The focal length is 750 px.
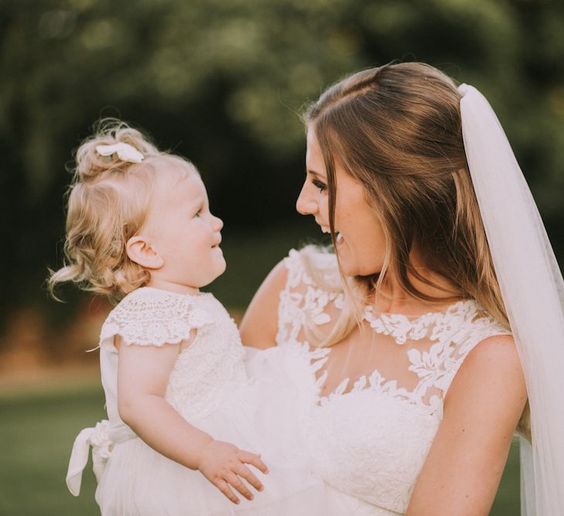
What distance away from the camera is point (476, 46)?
10.4 m

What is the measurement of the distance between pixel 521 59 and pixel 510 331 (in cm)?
944

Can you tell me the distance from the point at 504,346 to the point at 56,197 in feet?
33.2

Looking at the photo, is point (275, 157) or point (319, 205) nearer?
point (319, 205)

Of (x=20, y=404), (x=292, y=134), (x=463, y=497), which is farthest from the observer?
(x=292, y=134)

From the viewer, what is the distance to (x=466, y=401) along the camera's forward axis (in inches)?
82.7

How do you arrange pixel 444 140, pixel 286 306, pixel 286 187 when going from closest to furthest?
pixel 444 140, pixel 286 306, pixel 286 187

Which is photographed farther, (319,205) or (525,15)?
(525,15)

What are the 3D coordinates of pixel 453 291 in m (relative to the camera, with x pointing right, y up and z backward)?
(0.57, -0.11, -2.50)

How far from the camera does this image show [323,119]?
8.36 feet

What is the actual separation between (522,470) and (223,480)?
111 cm

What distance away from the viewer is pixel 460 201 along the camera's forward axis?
2414mm

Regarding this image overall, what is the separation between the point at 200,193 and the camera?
8.46 ft

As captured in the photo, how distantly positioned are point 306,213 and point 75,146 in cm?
887

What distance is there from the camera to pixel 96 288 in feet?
8.14

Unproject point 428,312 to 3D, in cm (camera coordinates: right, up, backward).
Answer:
(48, -18, -249)

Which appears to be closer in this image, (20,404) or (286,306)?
(286,306)

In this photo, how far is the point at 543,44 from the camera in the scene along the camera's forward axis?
1095cm

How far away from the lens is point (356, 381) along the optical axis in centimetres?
239

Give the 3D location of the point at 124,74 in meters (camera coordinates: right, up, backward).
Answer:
(-2.10, 2.45, -10.06)

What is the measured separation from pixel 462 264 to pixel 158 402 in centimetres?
106

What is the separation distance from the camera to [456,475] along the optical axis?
2037 millimetres

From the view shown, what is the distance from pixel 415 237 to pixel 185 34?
789cm
